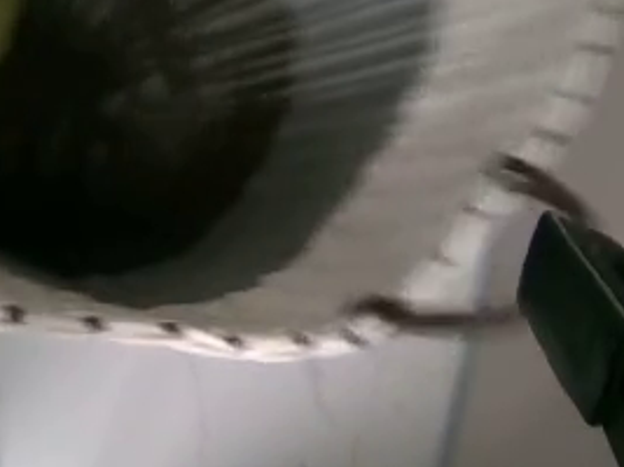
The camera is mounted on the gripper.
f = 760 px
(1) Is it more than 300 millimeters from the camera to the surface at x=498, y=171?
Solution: yes
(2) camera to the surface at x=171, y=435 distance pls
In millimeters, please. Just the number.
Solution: 836
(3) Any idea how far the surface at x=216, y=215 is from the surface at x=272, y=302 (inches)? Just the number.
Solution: 9.6
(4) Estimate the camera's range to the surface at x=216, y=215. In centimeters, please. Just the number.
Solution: 68.1
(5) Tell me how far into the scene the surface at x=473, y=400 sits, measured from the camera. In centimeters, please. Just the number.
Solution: 111.1
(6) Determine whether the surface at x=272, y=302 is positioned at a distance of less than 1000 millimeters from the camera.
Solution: yes
